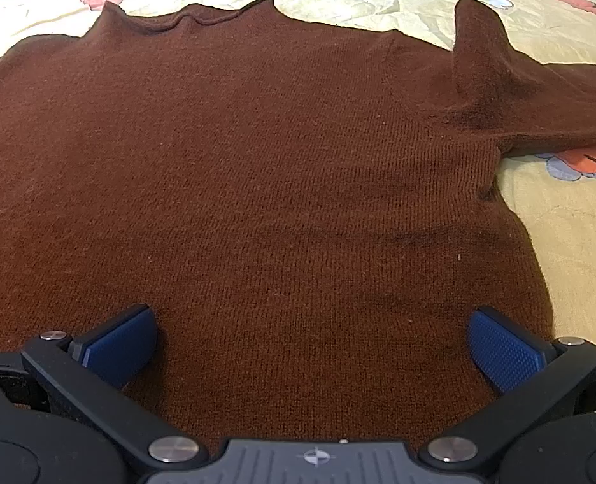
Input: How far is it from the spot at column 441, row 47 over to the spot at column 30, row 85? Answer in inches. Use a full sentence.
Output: The distance from the spot at column 441, row 47 to the spot at column 30, row 85 is 11.4 in.
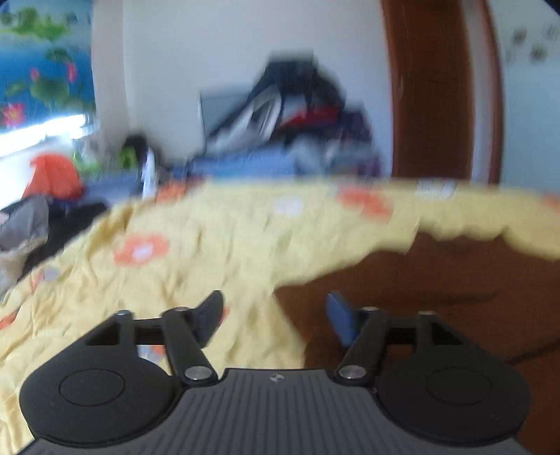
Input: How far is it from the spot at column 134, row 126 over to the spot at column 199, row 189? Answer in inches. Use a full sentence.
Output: The distance from the spot at column 134, row 126 to the spot at column 199, row 189 is 97.9 in.
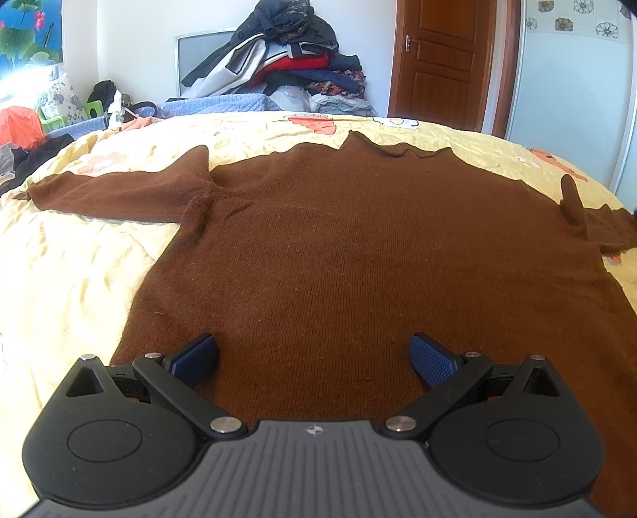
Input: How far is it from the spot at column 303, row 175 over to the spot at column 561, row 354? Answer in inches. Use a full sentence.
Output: The distance from the spot at column 303, row 175 to the spot at column 561, row 354 is 10.4 in.
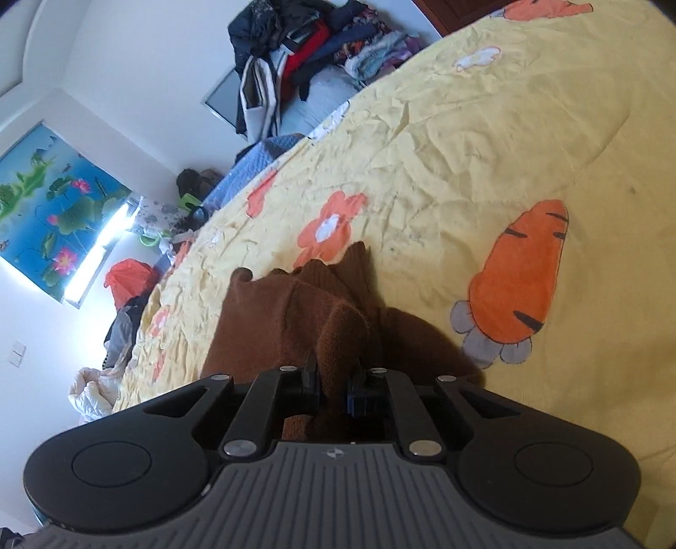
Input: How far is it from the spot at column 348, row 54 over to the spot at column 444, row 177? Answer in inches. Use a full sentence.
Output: The distance from the spot at column 348, row 54 to the spot at column 444, row 177 is 69.3 in.
